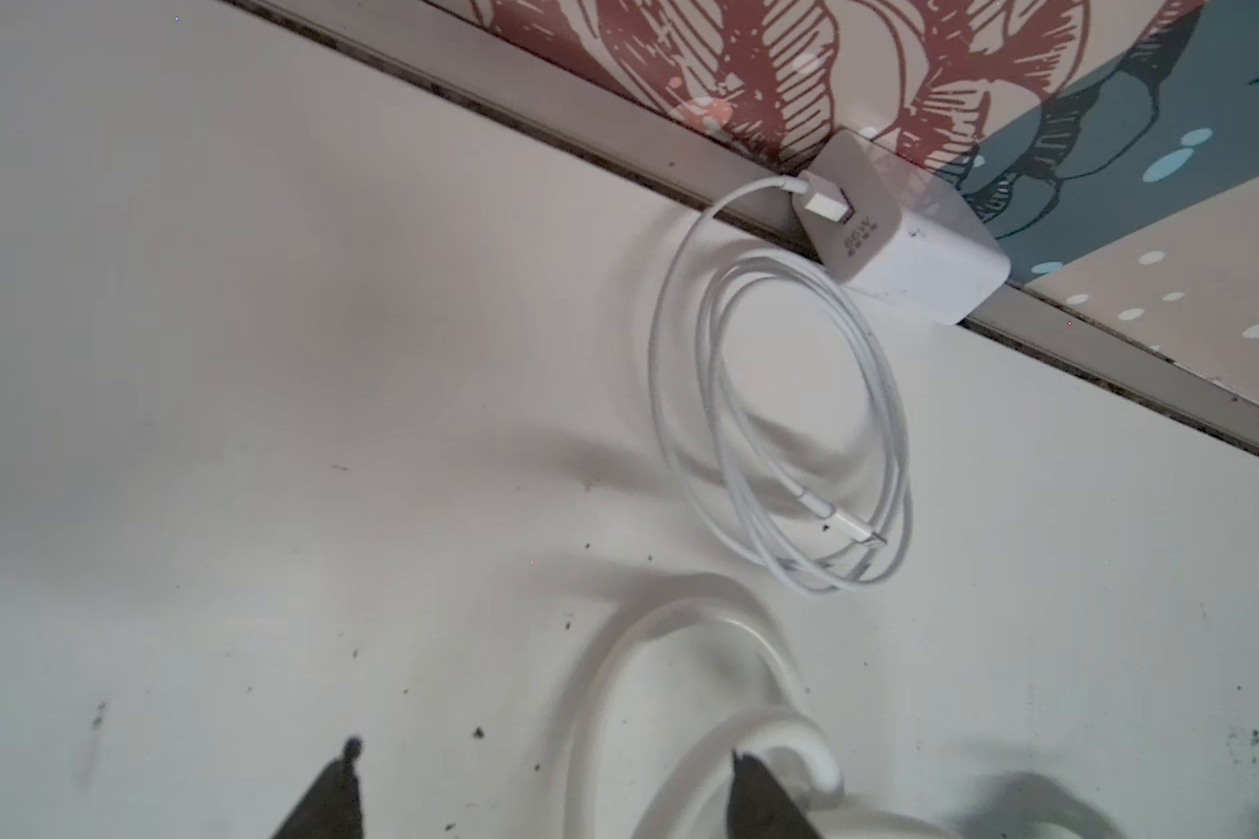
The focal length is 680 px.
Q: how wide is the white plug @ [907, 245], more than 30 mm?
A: yes
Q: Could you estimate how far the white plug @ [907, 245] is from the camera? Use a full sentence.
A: From where the picture was taken, the white plug @ [907, 245] is about 20.3 cm away.
